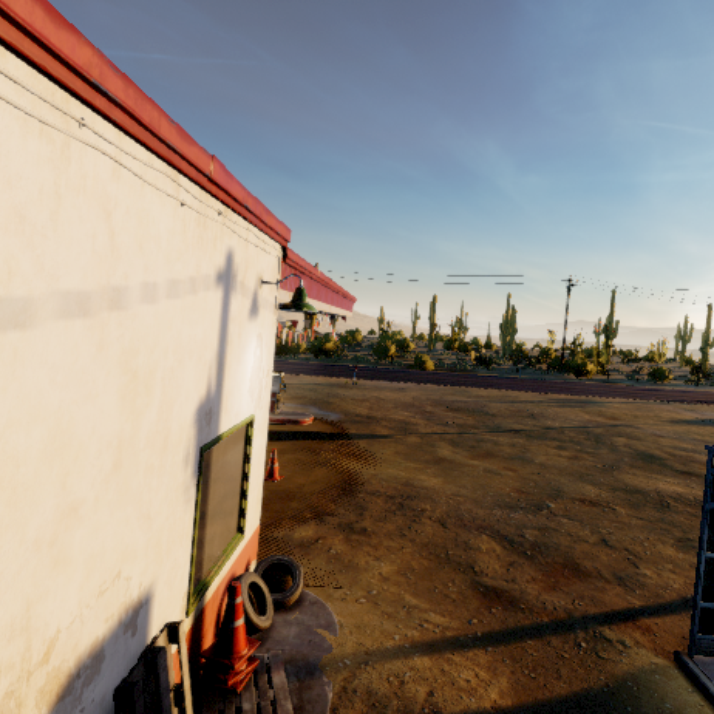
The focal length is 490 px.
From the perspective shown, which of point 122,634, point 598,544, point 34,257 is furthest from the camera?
point 598,544

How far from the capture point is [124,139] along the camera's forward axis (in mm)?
2969

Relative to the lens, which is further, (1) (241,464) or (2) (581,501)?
(2) (581,501)

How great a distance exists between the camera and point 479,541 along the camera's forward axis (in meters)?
9.05

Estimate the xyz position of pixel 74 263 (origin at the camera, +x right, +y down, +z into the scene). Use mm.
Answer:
(-1446, -489, 2668)

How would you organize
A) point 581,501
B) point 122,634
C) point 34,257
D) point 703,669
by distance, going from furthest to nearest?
point 581,501 > point 703,669 > point 122,634 > point 34,257

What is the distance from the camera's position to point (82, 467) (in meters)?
2.95

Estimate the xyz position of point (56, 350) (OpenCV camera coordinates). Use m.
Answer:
(-1.49, -0.04, 2.61)

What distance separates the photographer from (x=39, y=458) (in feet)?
8.48

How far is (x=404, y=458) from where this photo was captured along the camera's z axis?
14494mm

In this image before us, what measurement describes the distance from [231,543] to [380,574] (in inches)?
104

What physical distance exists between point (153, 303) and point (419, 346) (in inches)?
2792

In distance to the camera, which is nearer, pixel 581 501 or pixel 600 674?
pixel 600 674

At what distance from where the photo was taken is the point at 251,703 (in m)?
4.92

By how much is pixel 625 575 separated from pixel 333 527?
16.6 feet

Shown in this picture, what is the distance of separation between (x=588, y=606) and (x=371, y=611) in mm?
3170

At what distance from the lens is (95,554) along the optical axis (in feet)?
10.5

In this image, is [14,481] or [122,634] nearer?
[14,481]

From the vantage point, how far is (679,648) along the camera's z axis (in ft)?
20.4

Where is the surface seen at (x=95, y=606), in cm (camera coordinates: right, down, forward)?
(-159, 152, 325)

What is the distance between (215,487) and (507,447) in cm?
1260

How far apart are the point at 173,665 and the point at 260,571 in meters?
2.24

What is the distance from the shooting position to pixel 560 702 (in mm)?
5274
